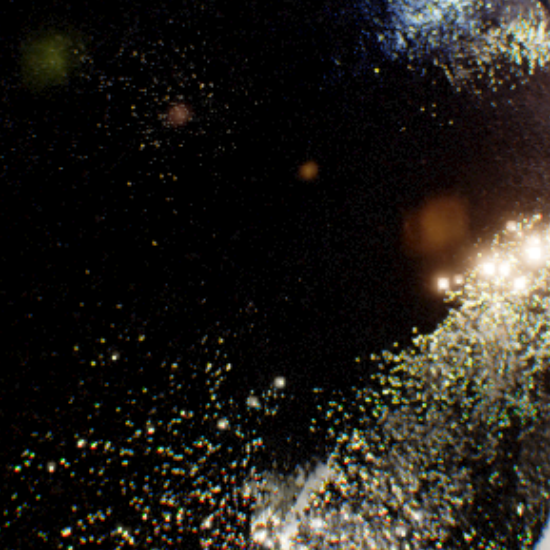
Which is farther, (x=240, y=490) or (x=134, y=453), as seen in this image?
(x=240, y=490)

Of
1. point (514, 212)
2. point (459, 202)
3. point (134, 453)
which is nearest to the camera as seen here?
point (134, 453)

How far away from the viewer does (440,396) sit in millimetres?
1916

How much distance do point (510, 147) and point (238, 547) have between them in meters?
1.88

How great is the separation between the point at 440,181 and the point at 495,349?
58cm

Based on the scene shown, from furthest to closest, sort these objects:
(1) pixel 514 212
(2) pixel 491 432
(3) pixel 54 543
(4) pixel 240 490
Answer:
(1) pixel 514 212 → (2) pixel 491 432 → (4) pixel 240 490 → (3) pixel 54 543

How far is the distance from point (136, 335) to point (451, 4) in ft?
6.82

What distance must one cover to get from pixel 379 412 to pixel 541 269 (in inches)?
42.4

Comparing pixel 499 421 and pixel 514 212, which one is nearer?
pixel 499 421

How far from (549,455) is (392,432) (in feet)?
2.33

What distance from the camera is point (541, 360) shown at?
2.27 metres

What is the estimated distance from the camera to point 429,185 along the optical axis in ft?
6.98

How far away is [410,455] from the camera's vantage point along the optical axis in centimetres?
179

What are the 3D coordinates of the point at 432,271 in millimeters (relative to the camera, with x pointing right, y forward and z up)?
(510, 2030, 29)

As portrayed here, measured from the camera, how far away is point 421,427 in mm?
1840

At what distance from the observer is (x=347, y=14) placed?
6.82 feet

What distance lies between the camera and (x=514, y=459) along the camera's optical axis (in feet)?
6.75

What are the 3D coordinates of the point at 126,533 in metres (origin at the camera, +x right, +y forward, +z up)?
(-0.29, 1.29, -0.48)

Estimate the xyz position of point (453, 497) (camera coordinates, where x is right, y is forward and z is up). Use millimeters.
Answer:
(488, 1856, -582)

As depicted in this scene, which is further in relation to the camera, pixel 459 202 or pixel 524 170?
pixel 524 170

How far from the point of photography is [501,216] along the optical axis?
7.73 feet

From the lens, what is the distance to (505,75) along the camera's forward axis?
2.67 meters

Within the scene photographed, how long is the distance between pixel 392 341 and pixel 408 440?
257mm
